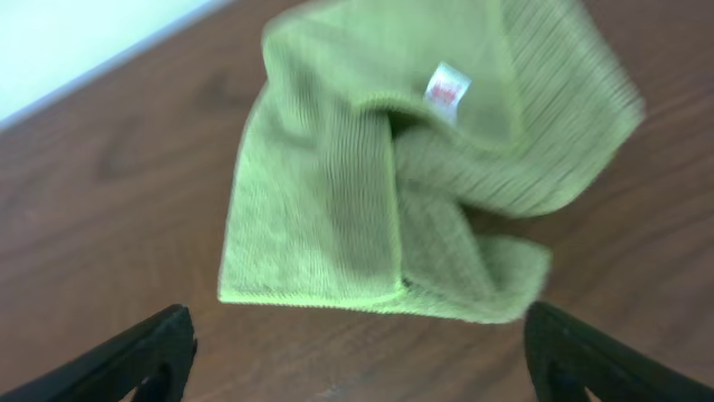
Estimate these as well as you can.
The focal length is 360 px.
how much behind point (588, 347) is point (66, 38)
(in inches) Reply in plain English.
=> Depth difference is 8.0 inches.
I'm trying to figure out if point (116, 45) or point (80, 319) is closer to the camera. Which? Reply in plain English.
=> Point (80, 319) is the nearer one.
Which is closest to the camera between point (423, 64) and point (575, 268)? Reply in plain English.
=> Point (575, 268), it seems.
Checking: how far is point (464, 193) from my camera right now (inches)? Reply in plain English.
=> Roughly 6.7 inches from the viewpoint.
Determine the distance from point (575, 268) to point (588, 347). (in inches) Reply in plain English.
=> Close to 4.5 inches.
